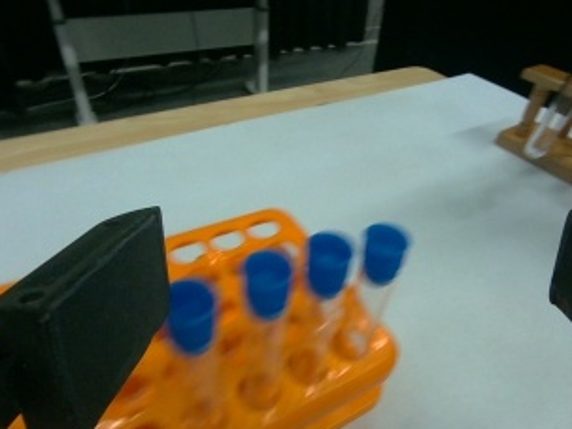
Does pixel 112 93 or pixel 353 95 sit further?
pixel 112 93

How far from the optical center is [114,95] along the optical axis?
6.141ft

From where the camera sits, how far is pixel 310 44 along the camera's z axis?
2.420 metres

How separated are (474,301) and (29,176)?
0.361m

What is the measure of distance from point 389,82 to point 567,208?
13.52 inches

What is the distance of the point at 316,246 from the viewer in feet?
0.437

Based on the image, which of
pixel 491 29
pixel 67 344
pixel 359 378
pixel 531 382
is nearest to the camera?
pixel 67 344

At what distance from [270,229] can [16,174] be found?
0.221 m

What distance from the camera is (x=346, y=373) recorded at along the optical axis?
174mm

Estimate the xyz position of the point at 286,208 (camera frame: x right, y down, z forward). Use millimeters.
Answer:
(1, -5, 337)

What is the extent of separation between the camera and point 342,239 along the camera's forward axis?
0.136 meters

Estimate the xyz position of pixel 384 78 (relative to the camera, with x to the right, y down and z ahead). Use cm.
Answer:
(15.3, -21.1, 62.2)

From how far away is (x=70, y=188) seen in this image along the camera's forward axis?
34.6cm

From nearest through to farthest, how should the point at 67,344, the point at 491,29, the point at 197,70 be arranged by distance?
the point at 67,344, the point at 491,29, the point at 197,70

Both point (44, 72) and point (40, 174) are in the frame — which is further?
point (44, 72)

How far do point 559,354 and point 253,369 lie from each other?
199mm

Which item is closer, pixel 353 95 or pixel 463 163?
pixel 463 163

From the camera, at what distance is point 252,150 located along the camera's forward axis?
1.321 ft

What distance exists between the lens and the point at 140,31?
1.578m

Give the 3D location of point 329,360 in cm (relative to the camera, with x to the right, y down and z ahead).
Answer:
(1.9, 6.2, 17.6)

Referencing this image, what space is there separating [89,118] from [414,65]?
1221 mm

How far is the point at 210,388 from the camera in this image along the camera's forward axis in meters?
0.141

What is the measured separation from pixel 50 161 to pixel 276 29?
2086mm
